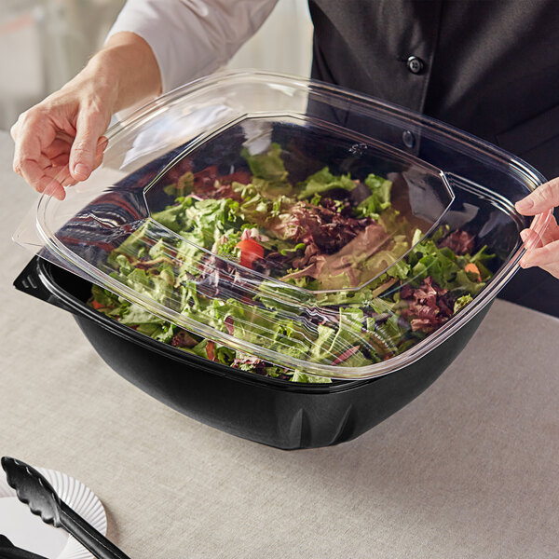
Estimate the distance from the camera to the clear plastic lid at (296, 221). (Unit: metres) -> 0.838
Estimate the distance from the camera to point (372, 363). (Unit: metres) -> 0.744
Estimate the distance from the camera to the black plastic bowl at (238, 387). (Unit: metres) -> 0.748
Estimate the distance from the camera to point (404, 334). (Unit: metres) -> 0.763
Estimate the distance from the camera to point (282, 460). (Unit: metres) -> 0.832
